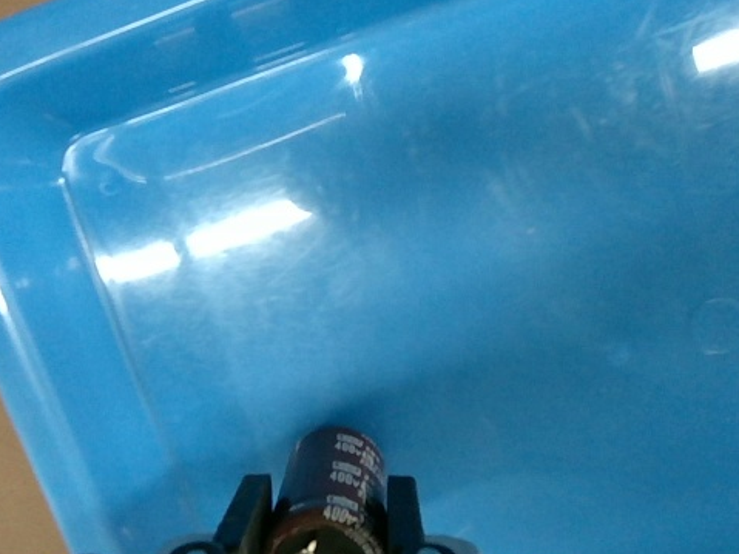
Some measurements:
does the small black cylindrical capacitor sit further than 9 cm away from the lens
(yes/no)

yes

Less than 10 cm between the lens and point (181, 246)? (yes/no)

no

